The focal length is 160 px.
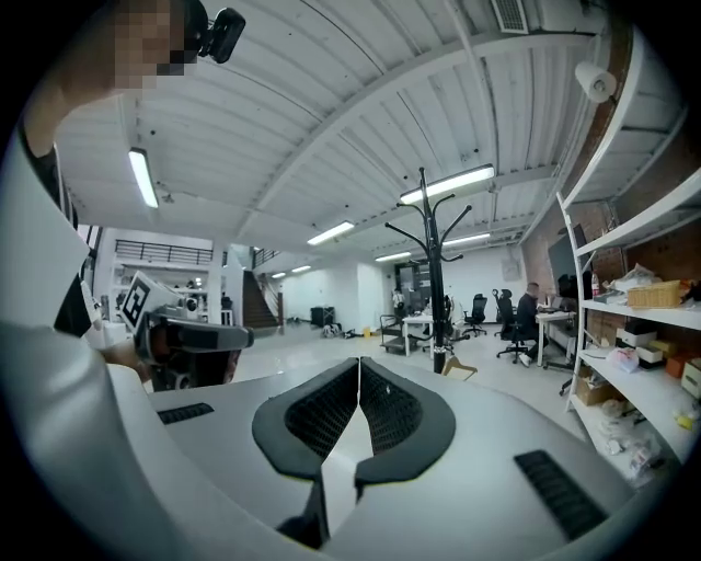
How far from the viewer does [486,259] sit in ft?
14.427

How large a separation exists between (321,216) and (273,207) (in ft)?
3.067

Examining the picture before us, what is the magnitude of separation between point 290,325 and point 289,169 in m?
5.371

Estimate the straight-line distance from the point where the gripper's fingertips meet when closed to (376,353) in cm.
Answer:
361.5

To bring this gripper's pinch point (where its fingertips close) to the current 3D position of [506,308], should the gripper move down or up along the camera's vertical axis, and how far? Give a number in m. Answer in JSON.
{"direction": "down", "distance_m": 0.465}

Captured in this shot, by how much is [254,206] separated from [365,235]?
2.711 metres

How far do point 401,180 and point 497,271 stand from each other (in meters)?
4.415

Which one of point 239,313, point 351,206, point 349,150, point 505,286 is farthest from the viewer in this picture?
point 239,313

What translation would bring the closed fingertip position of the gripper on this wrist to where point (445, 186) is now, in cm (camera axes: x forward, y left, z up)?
(159.1, -107.4, 115.0)

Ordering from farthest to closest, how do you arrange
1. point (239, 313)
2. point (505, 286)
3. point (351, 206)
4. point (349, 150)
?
1. point (239, 313)
2. point (505, 286)
3. point (351, 206)
4. point (349, 150)

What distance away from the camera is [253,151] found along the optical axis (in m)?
1.444

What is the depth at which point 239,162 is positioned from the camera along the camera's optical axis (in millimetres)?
1546

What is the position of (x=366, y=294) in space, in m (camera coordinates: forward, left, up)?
(5.051, -0.313, -0.492)

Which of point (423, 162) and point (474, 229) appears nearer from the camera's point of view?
point (423, 162)

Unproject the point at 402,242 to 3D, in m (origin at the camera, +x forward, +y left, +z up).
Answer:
(4.884, -1.412, 1.084)

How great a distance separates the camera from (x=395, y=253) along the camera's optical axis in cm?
475.4

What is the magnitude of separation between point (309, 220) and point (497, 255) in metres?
5.467

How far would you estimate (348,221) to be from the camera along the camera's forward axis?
2646 mm

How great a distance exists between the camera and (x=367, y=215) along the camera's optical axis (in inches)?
126.71

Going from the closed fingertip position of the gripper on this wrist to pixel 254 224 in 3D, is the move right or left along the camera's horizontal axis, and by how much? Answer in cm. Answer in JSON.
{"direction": "left", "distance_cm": 216.2}

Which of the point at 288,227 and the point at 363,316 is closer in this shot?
the point at 288,227

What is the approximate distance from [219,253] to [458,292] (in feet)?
22.128

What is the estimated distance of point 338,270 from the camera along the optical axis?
5283 millimetres

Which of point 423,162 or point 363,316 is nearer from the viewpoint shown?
point 423,162

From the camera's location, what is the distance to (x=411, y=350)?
3.306 meters

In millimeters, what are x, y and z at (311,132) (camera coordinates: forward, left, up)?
(1328, 453, 1487)

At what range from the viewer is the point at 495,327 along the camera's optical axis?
4.054 metres
